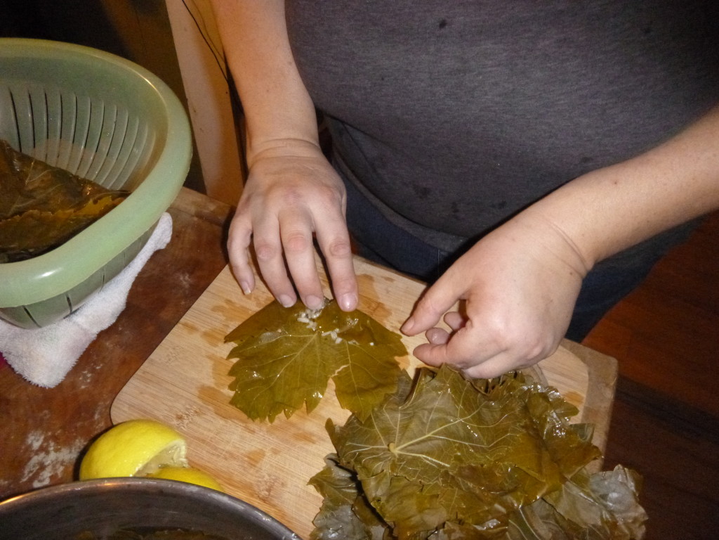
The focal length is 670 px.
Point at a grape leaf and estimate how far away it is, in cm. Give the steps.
Location: (311, 361)
Edges: (231, 368), (406, 354)
Span in pixels = √((406 − 231)² + (368 − 354)²) = 176 px
Real span ≈ 13.7 cm
Depth = focal length × real span ÷ span in pixels = 670 × 13.7 ÷ 176 = 52.2 cm
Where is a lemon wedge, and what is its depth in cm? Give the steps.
Location: (133, 451)
Edges: (81, 462), (184, 441)
Span in pixels = √((184 − 81)² + (462 − 441)²) = 105 px
Real span ≈ 6.9 cm
Depth = focal length × real span ÷ span in pixels = 670 × 6.9 ÷ 105 = 44.0 cm
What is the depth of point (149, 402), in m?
0.494
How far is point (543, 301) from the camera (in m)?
0.444
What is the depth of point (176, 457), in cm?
46.2
